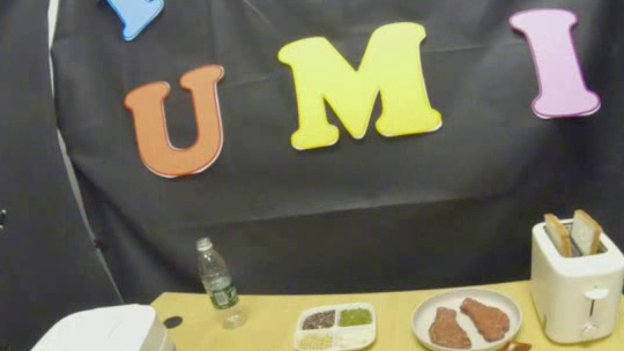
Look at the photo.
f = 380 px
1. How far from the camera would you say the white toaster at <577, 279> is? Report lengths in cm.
40.9
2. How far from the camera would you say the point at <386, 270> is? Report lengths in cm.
86.6
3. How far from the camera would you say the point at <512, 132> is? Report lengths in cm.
75.0
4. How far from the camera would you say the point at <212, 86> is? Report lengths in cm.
93.7
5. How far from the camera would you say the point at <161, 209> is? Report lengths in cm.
100.3
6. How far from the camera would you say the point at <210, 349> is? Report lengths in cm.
66.4
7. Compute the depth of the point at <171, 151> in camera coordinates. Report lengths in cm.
97.3
